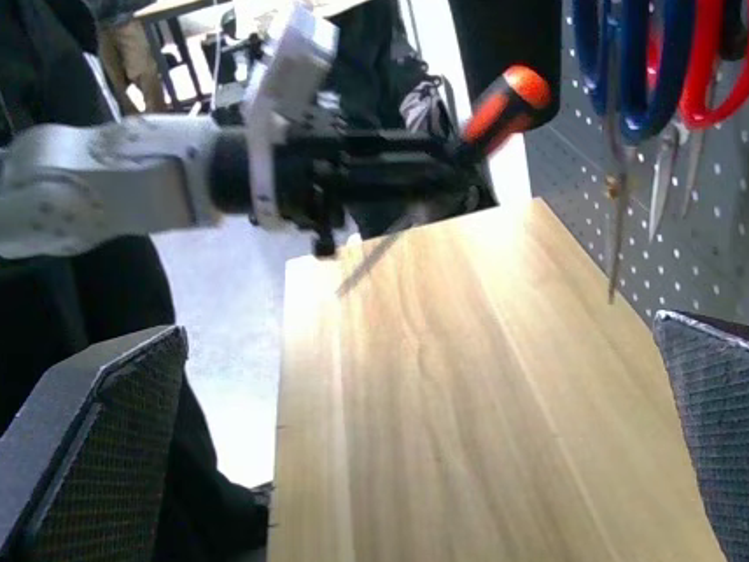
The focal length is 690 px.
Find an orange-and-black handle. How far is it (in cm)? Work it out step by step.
Pixel: (518, 97)
Edges: (483, 93), (522, 132)
Apparent span = sqrt((522 - 483)^2 + (132 - 93)^2) = 55 px
Physical span ≈ 2.8 cm
Depth = focal length * physical span / apparent span = 690 * 2.8 / 55 = 35.1 cm
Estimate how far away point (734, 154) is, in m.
0.345
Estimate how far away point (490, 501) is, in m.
0.409
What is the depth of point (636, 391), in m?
0.453
